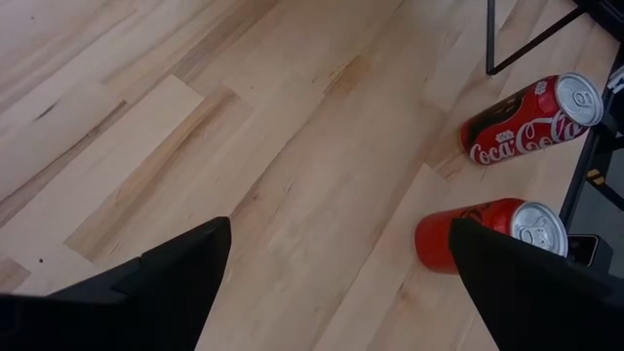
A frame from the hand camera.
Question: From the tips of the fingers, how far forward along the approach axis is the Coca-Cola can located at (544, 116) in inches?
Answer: 7.7

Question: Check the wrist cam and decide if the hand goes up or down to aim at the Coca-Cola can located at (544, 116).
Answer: up

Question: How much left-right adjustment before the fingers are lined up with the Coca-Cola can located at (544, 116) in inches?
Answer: 7.9 to the right

